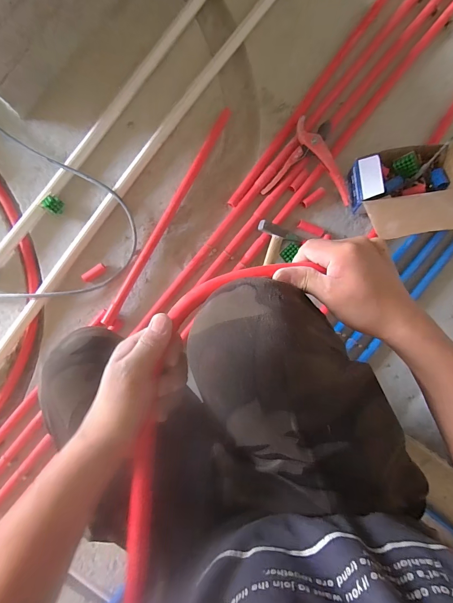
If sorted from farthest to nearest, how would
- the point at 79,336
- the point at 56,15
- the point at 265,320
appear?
1. the point at 56,15
2. the point at 79,336
3. the point at 265,320

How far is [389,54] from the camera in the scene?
701mm

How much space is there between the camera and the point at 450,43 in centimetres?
71.4

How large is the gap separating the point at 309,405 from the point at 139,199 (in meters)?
0.59

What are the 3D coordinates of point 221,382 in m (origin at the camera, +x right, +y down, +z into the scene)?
(-0.004, 0.068, 0.253)

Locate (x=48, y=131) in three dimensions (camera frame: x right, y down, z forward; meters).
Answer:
(-0.393, -0.374, 0.672)

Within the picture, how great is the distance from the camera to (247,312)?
25.5cm

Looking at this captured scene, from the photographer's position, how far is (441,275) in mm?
726

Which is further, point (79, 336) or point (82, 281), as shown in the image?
point (82, 281)

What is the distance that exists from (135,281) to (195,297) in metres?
0.40

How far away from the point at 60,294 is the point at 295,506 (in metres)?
0.60

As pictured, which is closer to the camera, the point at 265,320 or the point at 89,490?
the point at 265,320

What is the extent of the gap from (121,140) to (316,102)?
1.454 ft

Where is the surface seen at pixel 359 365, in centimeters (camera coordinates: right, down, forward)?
(13.2, 6.3, 30.2)

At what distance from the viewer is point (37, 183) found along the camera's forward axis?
67.3 cm

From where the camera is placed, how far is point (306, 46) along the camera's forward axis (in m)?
0.69

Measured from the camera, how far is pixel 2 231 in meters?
0.67

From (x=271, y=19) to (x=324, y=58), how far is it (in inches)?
5.79

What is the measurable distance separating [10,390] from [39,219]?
1.251 ft

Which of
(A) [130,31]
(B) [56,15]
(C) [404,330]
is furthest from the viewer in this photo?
(A) [130,31]

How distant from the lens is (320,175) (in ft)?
2.25

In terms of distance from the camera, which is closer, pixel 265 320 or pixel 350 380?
pixel 265 320

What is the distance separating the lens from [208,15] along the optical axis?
0.69 meters
